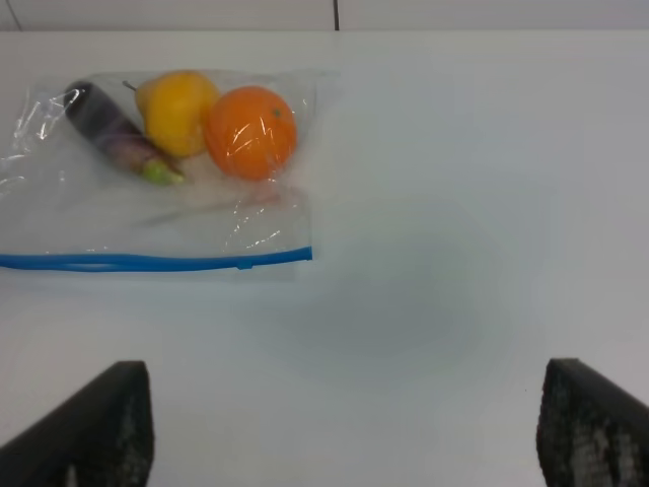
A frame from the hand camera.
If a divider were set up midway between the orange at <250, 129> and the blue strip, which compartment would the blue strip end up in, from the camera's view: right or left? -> Left
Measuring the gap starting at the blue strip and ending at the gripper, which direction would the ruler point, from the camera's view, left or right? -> Right
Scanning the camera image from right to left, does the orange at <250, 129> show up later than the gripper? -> Yes
